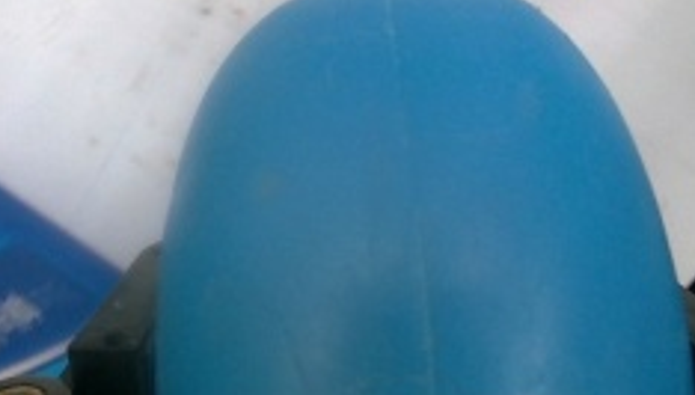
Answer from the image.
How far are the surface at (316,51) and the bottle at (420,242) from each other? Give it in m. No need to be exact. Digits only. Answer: 0.03
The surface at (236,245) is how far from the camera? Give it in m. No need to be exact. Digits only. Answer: 0.07
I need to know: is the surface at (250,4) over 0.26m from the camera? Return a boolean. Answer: True
